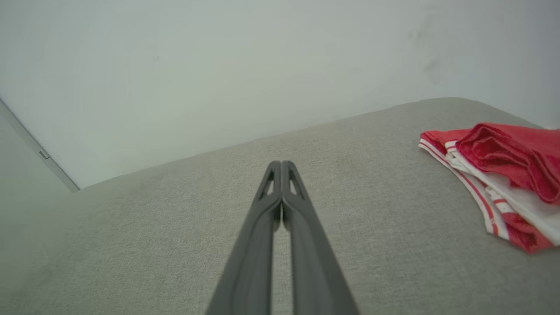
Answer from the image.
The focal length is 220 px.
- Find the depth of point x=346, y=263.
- approx. 20.2 cm
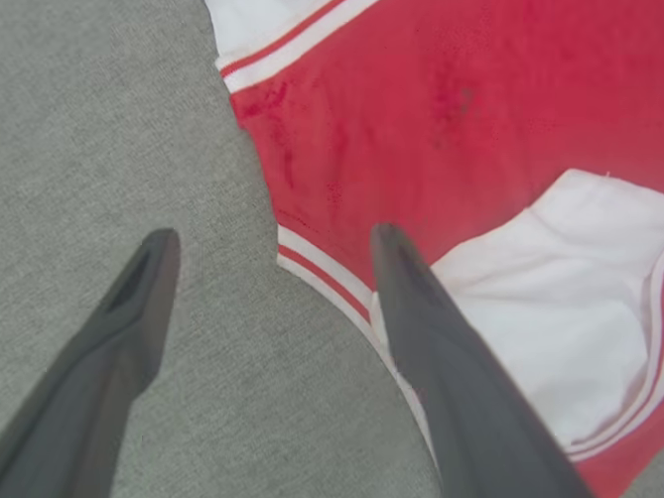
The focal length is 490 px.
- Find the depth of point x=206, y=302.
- approx. 20.8 cm
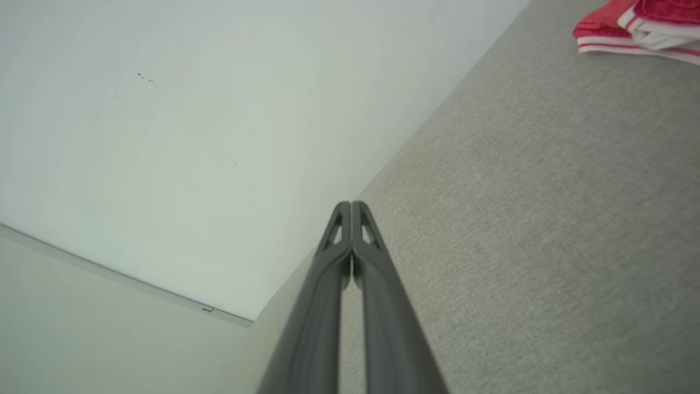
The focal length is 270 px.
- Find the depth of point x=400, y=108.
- approx. 60.6 cm
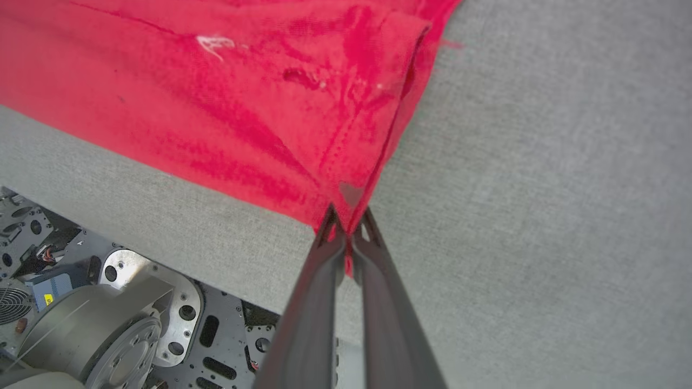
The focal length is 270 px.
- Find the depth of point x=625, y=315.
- approx. 14.4 cm
